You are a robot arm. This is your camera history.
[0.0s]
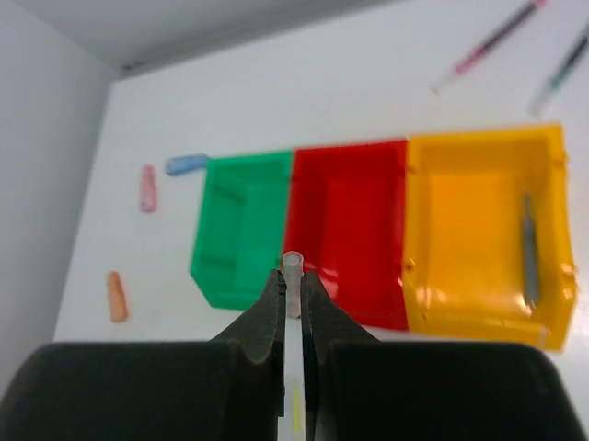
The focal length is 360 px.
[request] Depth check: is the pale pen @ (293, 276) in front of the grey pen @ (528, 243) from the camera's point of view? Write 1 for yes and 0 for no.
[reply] 1
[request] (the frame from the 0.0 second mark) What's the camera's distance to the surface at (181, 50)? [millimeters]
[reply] 696
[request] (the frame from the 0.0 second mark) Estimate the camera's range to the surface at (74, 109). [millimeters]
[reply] 751
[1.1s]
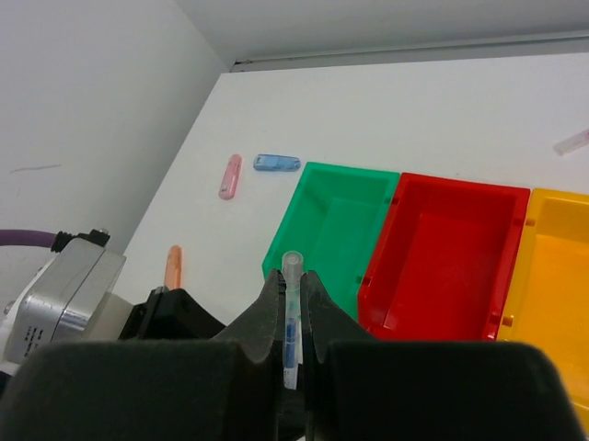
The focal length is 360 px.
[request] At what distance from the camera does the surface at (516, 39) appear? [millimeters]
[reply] 504
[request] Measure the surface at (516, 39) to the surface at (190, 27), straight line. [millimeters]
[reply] 640
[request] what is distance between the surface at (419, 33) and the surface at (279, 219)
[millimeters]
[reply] 380
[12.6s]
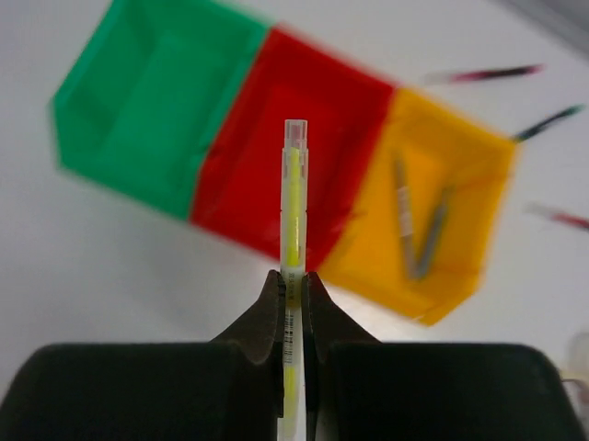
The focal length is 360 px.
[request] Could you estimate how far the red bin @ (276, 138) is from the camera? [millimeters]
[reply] 364
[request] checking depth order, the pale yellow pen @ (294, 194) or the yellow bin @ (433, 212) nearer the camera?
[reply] pale yellow pen
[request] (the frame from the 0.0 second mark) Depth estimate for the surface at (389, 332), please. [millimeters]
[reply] 377
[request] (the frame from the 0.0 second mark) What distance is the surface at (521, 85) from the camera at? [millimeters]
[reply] 374
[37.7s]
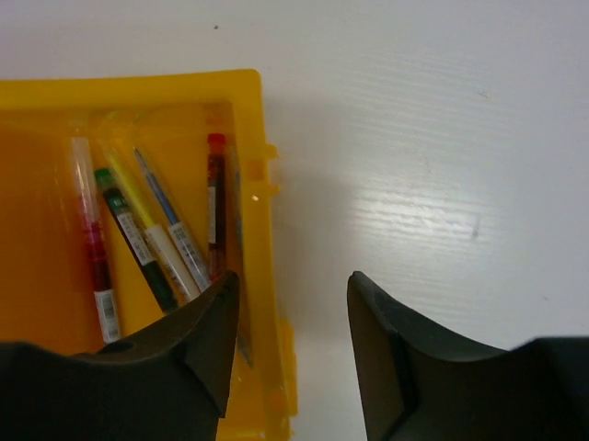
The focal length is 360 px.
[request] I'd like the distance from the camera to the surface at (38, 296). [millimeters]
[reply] 164
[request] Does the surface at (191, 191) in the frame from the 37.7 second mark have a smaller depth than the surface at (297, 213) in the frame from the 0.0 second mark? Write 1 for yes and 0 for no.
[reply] 1
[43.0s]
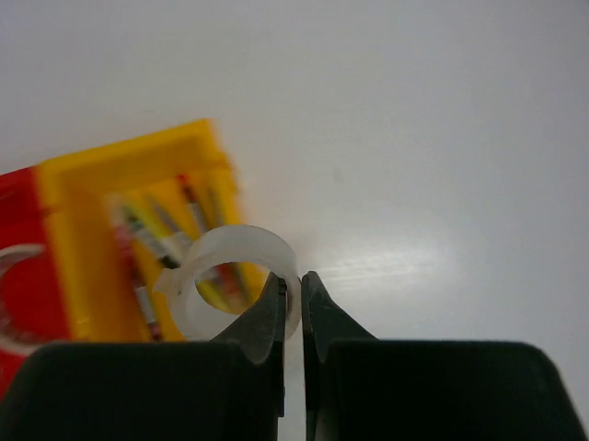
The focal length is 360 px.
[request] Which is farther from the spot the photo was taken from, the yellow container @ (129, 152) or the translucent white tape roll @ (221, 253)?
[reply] yellow container
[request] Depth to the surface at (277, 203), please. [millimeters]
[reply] 316
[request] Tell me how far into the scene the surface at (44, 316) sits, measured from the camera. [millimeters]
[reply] 296
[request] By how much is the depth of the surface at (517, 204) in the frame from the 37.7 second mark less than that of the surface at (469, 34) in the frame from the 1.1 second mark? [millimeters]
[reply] 350
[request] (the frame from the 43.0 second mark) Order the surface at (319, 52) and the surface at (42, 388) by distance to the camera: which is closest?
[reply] surface at (42, 388)
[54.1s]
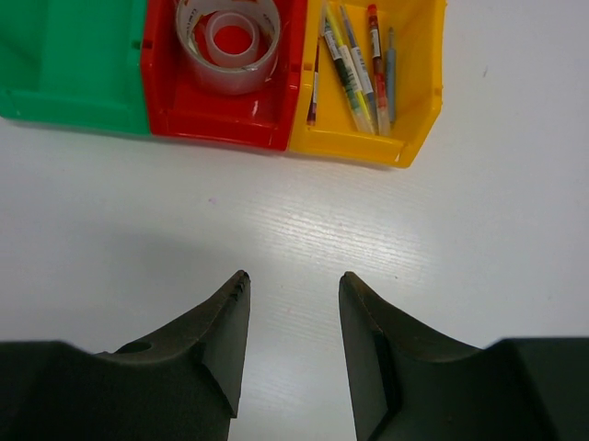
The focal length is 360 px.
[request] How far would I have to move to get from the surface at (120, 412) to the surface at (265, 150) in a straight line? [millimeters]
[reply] 320
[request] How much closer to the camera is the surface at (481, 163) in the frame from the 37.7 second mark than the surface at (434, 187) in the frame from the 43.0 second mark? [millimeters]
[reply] 126
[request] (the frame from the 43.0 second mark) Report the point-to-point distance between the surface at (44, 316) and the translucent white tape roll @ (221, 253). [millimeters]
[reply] 254
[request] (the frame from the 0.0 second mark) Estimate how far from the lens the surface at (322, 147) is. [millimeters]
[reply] 375
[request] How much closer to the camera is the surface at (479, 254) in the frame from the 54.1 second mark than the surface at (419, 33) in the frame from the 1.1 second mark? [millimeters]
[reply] 205
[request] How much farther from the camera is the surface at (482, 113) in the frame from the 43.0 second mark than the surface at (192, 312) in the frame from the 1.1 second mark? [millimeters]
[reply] 130
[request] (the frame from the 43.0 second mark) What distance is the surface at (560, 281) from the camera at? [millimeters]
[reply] 312
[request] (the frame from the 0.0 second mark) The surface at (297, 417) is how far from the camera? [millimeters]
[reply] 396
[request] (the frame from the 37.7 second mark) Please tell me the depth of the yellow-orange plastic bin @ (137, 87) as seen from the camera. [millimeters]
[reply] 123
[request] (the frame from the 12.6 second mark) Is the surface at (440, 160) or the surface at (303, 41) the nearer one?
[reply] surface at (303, 41)
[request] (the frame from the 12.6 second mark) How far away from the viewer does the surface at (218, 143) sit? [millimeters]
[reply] 279
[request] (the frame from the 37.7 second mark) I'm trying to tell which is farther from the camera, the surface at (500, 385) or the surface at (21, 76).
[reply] surface at (21, 76)
